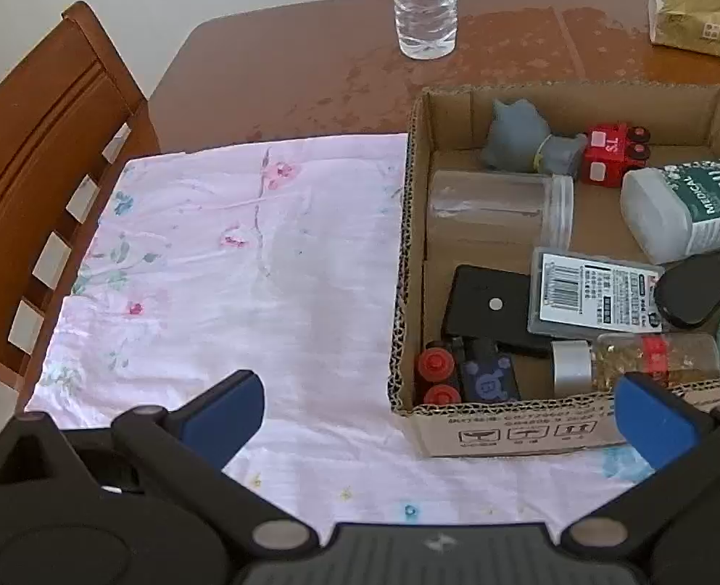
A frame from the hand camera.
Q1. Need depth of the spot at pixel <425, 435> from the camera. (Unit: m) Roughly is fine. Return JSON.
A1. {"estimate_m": 0.26}

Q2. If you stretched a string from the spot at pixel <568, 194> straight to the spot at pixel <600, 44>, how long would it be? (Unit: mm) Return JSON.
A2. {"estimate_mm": 306}

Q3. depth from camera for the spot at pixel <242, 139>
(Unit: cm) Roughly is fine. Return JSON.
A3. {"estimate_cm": 49}

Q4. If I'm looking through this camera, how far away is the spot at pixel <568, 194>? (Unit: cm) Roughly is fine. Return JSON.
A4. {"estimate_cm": 30}

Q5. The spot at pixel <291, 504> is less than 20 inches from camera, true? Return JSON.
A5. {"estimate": true}

